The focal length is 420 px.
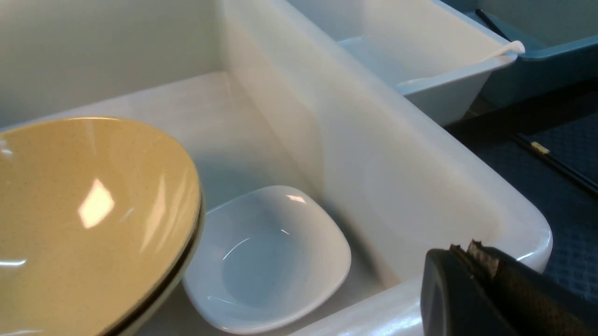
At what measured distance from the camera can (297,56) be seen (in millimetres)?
378

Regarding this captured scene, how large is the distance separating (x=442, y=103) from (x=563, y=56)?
156 mm

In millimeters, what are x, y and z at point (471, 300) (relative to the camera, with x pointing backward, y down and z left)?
(-90, 27, -36)

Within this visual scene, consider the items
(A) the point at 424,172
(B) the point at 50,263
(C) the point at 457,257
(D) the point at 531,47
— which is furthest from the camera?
(D) the point at 531,47

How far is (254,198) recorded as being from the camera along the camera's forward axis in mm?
389

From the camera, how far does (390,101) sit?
286 mm

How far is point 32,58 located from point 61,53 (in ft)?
0.102

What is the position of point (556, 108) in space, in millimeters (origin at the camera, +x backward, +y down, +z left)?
(-505, -77, -305)

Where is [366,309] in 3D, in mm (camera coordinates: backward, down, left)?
(-190, 61, -30)

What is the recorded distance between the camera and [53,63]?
0.498 m

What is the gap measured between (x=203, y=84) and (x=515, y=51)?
0.377m

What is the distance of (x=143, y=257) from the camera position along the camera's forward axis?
324 mm

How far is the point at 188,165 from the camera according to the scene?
1.034ft

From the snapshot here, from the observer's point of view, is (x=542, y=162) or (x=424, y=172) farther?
(x=542, y=162)

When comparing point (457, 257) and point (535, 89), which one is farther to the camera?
point (535, 89)

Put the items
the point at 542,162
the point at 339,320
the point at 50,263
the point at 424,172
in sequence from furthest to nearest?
the point at 542,162 → the point at 50,263 → the point at 424,172 → the point at 339,320

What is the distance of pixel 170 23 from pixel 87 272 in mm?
325

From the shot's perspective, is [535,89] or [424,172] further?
[535,89]

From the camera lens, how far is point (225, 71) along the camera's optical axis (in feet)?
1.947

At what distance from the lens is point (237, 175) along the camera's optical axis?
44.4cm

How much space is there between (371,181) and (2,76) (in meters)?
0.443

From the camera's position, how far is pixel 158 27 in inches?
20.56

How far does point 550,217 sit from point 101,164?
15.96 inches
